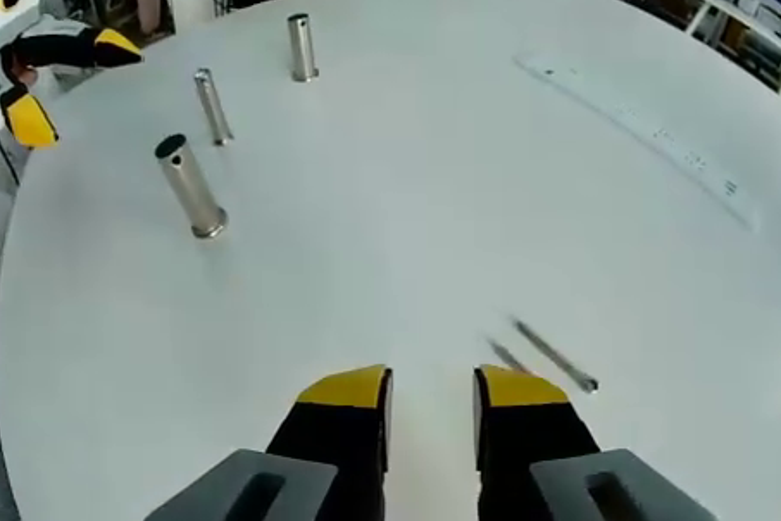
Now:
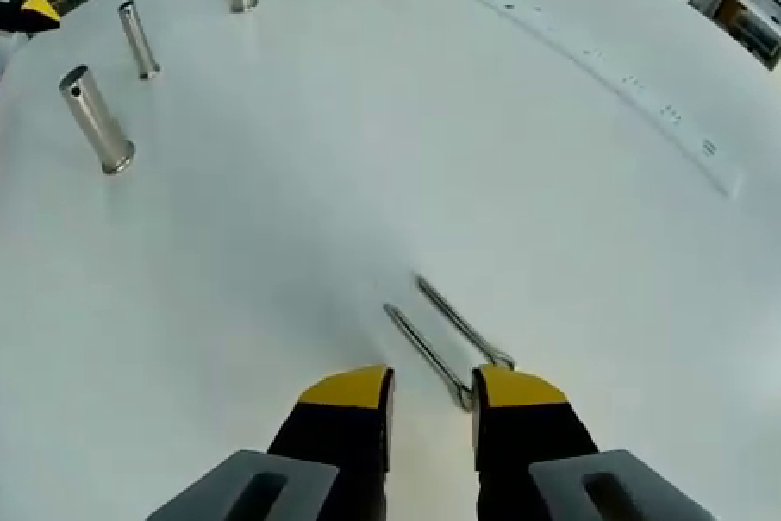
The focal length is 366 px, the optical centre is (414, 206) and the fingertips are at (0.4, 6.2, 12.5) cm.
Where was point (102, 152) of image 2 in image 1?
[194, 217]
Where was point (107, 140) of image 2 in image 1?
[202, 207]
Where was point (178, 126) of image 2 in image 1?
[269, 195]
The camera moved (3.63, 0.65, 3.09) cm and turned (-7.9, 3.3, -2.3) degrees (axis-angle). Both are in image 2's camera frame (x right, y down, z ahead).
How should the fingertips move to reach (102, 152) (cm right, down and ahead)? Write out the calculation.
Match in image 1: (194, 217)
Lens distortion: too large to triangulate
Estimated depth ≈ 14.7 cm
Right of the camera ≈ -17.5 cm
Down from the camera ≈ -3.0 cm
Offset = (right, down, depth) - fingertips = (-17.5, -3.0, 14.7) - (0.4, 6.2, 12.5) = (-17.9, -9.2, 2.2) cm
Is that point where the fingertips would close? no
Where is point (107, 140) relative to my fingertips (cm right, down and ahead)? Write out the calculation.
Match in image 1: (202, 207)
Lens distortion: too large to triangulate
Estimated depth ≈ 14.5 cm
Right of the camera ≈ -16.8 cm
Down from the camera ≈ -3.6 cm
Offset = (right, down, depth) - fingertips = (-16.8, -3.6, 14.5) - (0.4, 6.2, 12.5) = (-17.2, -9.8, 2.0) cm
Is that point where the fingertips would close? no
